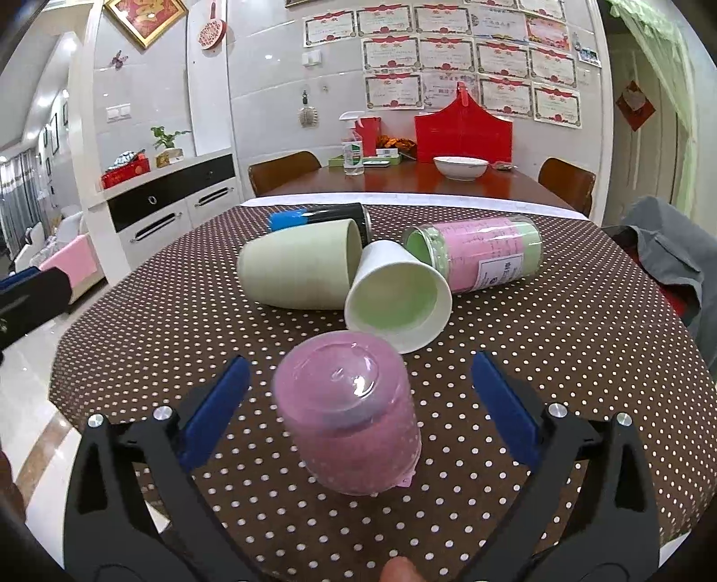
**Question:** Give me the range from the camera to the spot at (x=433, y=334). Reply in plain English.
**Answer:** The camera sees the spot at (x=433, y=334) at a depth of 0.197 m.

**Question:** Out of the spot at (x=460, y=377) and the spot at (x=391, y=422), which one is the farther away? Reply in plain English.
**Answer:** Comparing the spot at (x=391, y=422) and the spot at (x=460, y=377), the more distant object is the spot at (x=460, y=377).

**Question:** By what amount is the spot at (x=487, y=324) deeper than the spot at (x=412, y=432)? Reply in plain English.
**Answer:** Taking the spot at (x=412, y=432) as the reference, the spot at (x=487, y=324) is farther away by 0.110 m.

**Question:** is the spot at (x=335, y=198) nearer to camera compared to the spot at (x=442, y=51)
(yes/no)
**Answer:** yes

